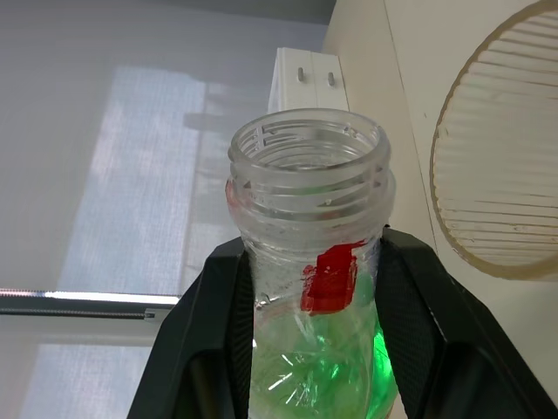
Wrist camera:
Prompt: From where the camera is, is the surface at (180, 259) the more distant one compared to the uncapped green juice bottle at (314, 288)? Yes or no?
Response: Yes.

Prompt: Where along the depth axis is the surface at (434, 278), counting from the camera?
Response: 6.9 centimetres.

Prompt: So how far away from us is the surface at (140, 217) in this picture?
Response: 78.4 centimetres.

